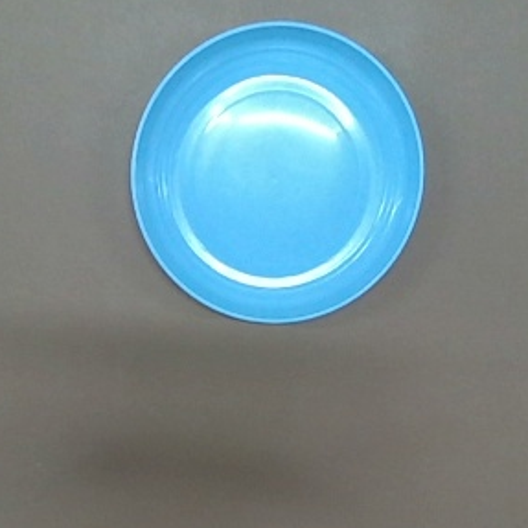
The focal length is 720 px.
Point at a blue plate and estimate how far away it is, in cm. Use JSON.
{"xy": [276, 153], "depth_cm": 49.3}
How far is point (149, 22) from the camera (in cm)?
47.8
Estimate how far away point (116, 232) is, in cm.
51.2
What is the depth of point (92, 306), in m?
0.525
